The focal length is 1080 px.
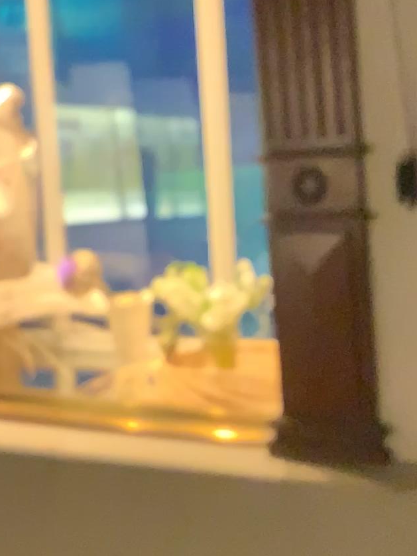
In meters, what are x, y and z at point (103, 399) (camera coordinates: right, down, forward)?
(-0.31, 0.36, 3.23)

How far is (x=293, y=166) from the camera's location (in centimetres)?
252

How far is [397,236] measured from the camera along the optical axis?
96.1 inches

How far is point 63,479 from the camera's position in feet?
9.39

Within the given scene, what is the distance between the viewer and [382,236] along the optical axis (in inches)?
96.9

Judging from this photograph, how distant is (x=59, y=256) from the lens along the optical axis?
4.06 meters

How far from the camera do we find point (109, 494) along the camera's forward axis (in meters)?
2.79

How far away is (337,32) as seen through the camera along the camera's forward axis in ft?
7.96

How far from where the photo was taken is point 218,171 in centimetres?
363

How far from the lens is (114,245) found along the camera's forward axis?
394 cm

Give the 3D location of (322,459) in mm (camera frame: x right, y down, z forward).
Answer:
(271, 430, 2574)

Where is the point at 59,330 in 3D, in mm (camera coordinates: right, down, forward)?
(-511, 179, 3743)
